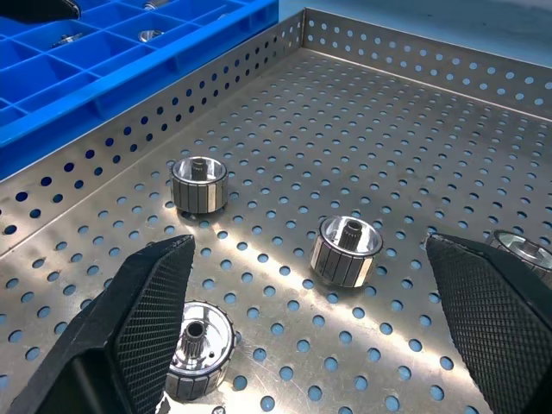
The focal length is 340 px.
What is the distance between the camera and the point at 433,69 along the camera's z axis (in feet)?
1.226

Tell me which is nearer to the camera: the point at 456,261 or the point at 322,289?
the point at 456,261

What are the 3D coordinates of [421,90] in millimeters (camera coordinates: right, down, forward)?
(169, -128, 377)

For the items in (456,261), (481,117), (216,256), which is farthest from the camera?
(481,117)

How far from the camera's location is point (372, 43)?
39.5 cm

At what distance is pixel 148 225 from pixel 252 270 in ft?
0.258

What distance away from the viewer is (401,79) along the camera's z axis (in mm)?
391

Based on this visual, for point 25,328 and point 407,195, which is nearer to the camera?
point 25,328

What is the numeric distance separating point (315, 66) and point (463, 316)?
38.0 centimetres

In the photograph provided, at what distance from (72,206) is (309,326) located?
183 millimetres

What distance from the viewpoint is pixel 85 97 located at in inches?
8.91

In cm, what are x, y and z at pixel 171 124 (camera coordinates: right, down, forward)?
(-8.7, -7.1, 30.0)

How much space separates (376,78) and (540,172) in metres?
0.194

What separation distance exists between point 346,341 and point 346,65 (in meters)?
0.338

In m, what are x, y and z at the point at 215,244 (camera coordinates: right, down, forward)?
(-0.036, 0.026, 0.220)

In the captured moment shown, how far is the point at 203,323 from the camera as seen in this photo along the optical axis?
149 millimetres

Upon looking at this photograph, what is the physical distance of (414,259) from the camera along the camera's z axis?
0.716ft

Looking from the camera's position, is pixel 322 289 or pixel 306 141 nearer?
pixel 322 289

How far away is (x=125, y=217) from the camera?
0.233 metres

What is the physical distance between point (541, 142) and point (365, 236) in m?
0.242

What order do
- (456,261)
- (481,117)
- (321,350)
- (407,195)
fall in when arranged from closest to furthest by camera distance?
(456,261)
(321,350)
(407,195)
(481,117)

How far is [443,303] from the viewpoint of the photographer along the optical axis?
0.093 meters

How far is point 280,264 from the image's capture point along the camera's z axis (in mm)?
212
